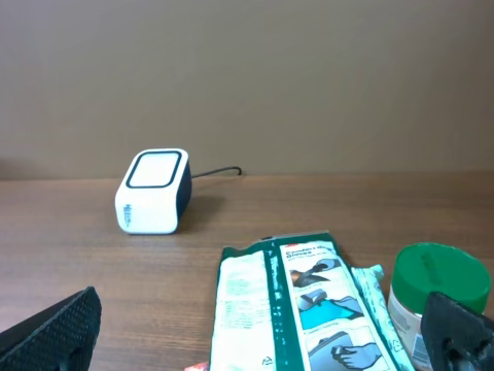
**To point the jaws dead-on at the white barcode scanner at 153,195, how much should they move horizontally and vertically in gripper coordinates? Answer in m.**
Left by 0.150 metres and down by 0.132 metres.

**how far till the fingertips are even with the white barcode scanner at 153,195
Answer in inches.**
13.3 inches.

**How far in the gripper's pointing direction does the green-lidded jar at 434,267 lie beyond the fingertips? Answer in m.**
0.135 metres.

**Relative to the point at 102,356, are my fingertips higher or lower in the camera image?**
Higher.

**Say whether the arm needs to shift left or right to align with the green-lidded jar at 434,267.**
Right.

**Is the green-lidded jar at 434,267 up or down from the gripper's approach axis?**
Down.

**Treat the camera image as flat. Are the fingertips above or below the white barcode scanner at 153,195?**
Below.

